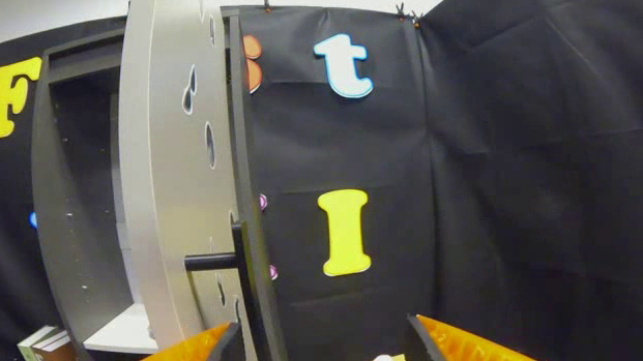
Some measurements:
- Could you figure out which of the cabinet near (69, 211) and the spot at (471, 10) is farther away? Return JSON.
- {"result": "spot at (471, 10)"}
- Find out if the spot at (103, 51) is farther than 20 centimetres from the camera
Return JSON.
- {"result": true}
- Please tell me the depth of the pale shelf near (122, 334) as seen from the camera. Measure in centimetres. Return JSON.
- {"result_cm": 51.1}
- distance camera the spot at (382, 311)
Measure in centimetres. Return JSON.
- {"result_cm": 108.0}
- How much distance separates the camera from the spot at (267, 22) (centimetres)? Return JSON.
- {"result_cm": 107.4}
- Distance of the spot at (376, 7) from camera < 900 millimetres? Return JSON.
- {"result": false}
